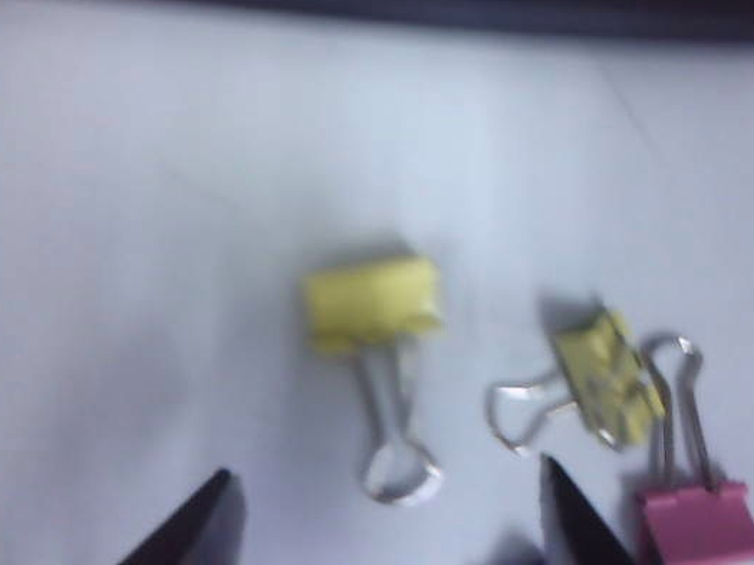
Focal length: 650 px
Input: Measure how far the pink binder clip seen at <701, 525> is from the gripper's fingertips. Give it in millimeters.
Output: Approx. 79 millimeters.
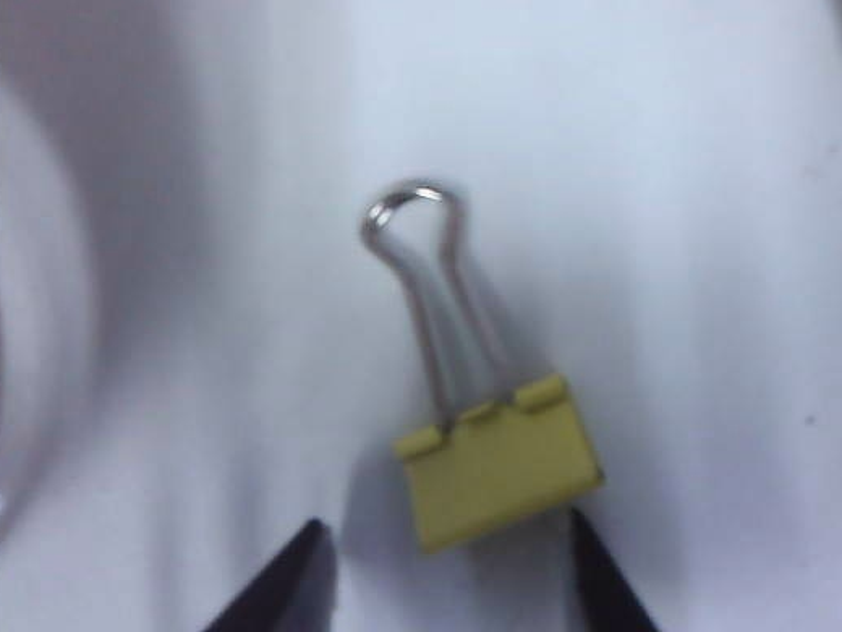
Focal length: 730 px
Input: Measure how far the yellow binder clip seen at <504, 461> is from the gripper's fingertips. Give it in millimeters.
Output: Approx. 12 millimeters.
